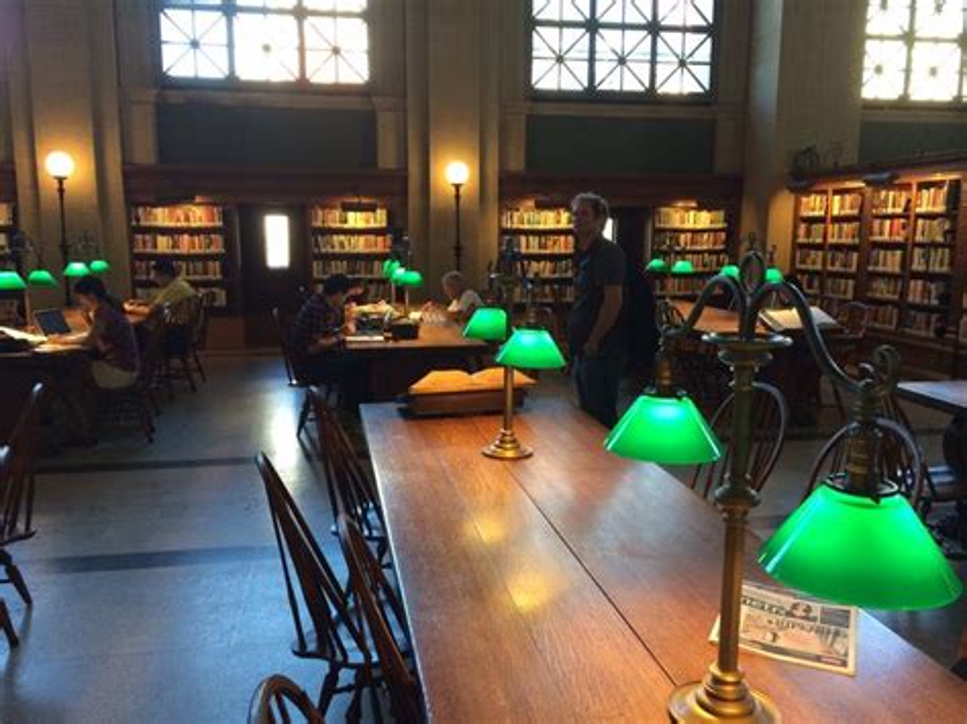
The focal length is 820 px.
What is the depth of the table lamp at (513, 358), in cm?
234.2
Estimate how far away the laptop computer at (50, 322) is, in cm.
609.0
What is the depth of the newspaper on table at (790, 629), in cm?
153.3
